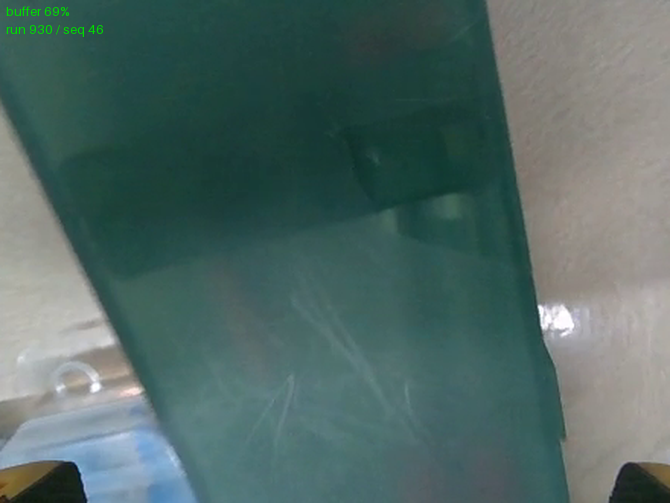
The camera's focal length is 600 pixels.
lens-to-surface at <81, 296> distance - 124 millimetres
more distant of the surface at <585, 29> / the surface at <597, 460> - The surface at <597, 460>
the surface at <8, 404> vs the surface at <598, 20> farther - The surface at <8, 404>
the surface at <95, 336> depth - 127 millimetres
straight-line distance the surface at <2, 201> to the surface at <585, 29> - 111 millimetres
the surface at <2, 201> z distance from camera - 117 millimetres
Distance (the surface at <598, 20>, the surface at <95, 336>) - 113 millimetres
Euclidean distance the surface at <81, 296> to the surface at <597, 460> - 118 millimetres
